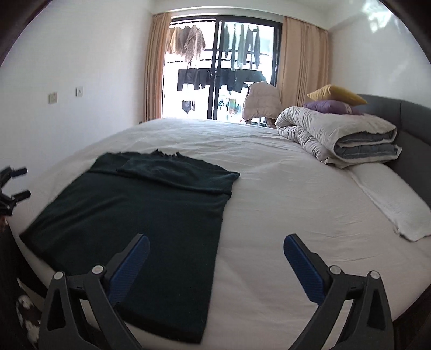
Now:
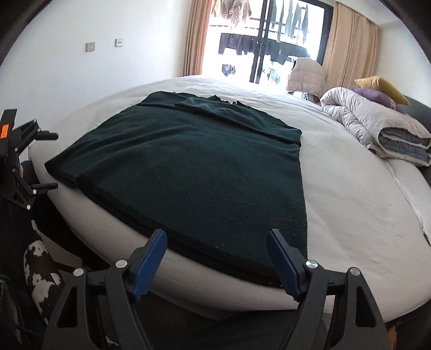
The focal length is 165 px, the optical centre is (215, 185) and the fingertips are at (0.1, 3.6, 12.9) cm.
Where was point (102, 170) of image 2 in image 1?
[57, 247]
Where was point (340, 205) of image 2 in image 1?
[266, 254]
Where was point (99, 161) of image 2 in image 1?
[55, 239]
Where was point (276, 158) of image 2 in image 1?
[197, 219]
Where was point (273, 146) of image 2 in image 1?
[197, 205]
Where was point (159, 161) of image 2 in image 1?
[94, 239]
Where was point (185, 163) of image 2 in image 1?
[113, 240]
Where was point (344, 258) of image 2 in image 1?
[263, 312]
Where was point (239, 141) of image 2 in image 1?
[163, 206]
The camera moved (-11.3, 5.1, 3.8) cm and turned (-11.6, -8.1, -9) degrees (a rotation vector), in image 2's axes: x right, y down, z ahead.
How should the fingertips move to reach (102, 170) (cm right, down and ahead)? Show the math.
Match in image 1: (57, 247)
Lens distortion: too large to triangulate
Depth by eye ≈ 20.9 cm
Right of the camera ≈ -17.4 cm
Down from the camera ≈ -2.3 cm
From the fingertips = (right, down, depth) − fingertips = (-17.4, -2.3, 20.9) − (0.1, 3.6, 12.9) = (-17.5, -5.9, 8.0) cm
Between the fingers? no
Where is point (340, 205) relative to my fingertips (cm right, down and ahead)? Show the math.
Match in image 1: (266, 254)
Lens distortion: too large to triangulate
Depth by eye ≈ 23.9 cm
Right of the camera ≈ 22.8 cm
Down from the camera ≈ 3.6 cm
From the fingertips = (right, down, depth) − fingertips = (22.8, 3.6, 23.9) − (0.1, 3.6, 12.9) = (22.7, 0.0, 11.0) cm
Between the fingers? no
